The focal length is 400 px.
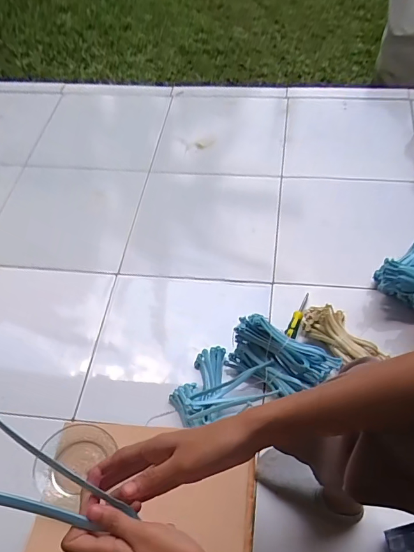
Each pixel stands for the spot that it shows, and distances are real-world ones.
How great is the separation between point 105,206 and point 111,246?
0.708 ft

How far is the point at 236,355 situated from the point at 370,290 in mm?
371

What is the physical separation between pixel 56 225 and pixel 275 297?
0.91 metres

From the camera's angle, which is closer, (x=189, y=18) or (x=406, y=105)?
(x=406, y=105)

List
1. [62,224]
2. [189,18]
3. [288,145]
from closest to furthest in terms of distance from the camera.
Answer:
[288,145] < [62,224] < [189,18]

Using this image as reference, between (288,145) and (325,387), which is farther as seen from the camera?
(288,145)

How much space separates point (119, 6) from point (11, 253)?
1.47m

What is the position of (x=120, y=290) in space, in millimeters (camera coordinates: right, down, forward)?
(-219, 61, 1069)

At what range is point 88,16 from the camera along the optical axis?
2.36 meters

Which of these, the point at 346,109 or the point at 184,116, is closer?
the point at 346,109

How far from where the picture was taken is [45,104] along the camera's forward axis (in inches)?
61.32

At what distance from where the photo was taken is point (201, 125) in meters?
1.54

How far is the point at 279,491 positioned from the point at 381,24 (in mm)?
2144

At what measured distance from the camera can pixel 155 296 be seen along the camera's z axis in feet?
3.56

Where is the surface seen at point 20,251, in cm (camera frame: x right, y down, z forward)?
(-69.1, -5.3, 160.1)

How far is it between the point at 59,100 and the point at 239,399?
1.24 meters

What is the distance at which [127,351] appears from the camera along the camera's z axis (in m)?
1.21

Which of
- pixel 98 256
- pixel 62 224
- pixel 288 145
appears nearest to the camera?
pixel 288 145

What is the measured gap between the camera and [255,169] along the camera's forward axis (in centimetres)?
162.8

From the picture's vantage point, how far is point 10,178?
4.362 ft

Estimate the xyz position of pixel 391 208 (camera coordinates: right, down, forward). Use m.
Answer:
(0.560, -0.173, 1.266)

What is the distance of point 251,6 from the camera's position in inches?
97.20

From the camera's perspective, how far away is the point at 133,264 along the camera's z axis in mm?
1717
